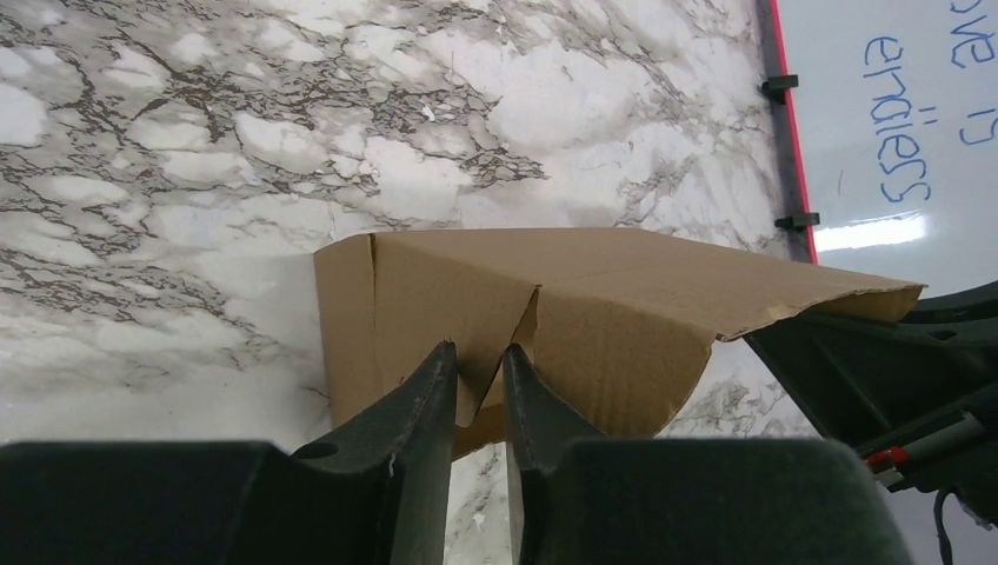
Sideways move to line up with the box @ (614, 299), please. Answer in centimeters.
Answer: Right by 3.2 cm
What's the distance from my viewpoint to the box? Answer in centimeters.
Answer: 11.6 cm
